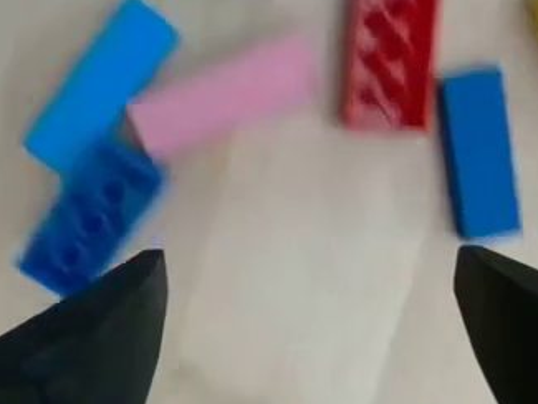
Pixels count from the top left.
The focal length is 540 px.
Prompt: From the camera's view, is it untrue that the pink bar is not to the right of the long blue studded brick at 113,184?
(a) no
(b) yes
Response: (b)

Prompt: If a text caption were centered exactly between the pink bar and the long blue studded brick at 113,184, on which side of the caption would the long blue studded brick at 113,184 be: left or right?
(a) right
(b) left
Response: (b)

